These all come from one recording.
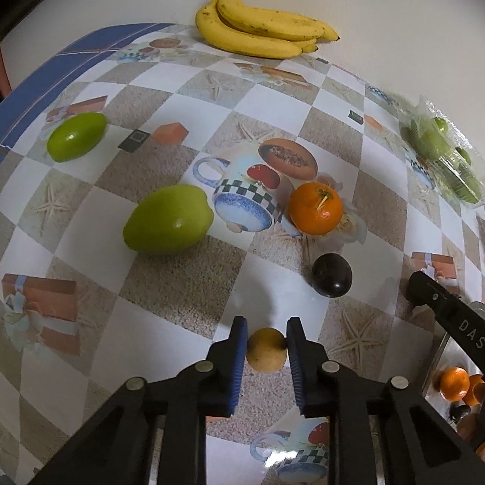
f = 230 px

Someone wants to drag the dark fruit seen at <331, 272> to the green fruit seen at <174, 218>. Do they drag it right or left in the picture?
left

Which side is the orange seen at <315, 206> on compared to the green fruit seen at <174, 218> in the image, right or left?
right

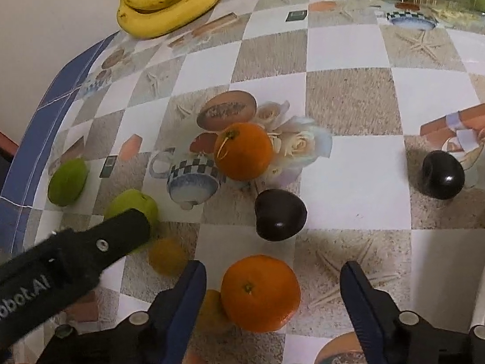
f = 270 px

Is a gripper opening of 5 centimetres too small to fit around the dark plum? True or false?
false

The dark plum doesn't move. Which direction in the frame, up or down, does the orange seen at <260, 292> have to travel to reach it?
up

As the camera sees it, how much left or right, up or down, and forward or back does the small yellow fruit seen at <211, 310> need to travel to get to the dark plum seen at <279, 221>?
right: 3.6 centimetres, up: 4.7 centimetres and forward: 0.9 centimetres

